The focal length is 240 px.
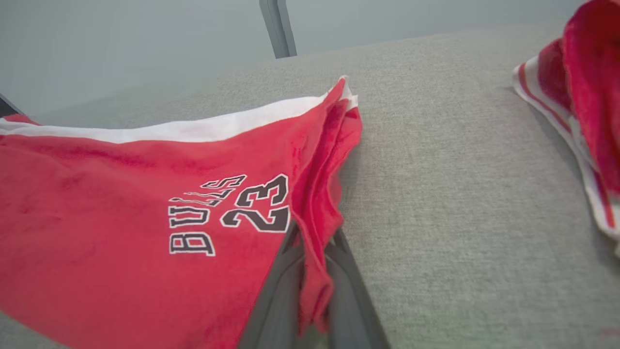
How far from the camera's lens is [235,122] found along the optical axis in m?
0.173

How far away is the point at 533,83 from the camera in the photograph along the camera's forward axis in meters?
0.151

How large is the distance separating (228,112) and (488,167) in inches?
7.96

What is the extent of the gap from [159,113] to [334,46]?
1.493 ft

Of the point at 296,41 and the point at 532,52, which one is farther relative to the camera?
the point at 296,41

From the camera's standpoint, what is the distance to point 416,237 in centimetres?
11.2

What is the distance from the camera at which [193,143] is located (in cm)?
16.7

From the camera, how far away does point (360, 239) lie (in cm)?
11.6

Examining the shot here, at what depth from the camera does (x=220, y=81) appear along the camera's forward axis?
0.925ft

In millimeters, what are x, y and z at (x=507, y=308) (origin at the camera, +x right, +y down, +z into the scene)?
(77, 45, 89)

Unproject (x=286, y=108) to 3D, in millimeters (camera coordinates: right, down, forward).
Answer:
(-15, -59, 168)

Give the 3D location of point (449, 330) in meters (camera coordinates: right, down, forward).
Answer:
(0.054, 0.052, 0.089)

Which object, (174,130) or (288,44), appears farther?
(288,44)

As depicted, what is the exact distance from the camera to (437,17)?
0.480 m

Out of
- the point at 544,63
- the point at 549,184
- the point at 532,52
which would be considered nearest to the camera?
the point at 549,184

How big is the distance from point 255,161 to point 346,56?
0.620 feet

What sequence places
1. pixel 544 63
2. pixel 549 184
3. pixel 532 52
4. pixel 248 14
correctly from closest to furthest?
pixel 549 184, pixel 544 63, pixel 532 52, pixel 248 14

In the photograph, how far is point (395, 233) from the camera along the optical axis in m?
0.115

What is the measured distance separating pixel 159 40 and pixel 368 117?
0.682 metres

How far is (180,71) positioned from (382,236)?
2.457ft

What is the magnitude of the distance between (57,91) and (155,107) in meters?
0.832

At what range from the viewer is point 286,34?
0.549 metres

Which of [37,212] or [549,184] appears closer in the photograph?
[549,184]
